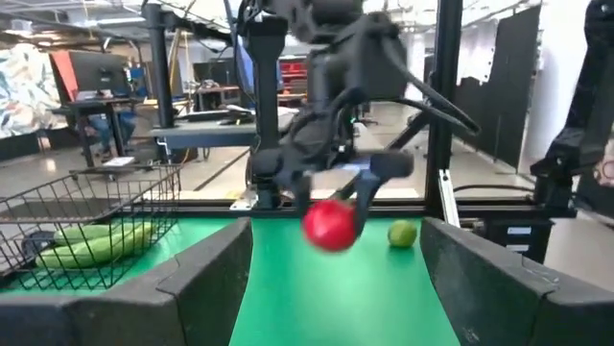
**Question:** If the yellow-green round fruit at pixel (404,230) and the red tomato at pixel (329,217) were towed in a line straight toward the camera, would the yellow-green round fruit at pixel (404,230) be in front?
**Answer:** no

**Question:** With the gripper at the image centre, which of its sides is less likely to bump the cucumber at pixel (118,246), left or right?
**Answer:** right

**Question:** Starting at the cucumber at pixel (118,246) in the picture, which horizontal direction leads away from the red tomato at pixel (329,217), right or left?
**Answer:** left

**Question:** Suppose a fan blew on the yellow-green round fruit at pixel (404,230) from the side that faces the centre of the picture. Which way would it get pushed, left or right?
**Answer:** right

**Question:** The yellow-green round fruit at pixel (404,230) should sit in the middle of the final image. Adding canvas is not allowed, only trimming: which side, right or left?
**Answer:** left

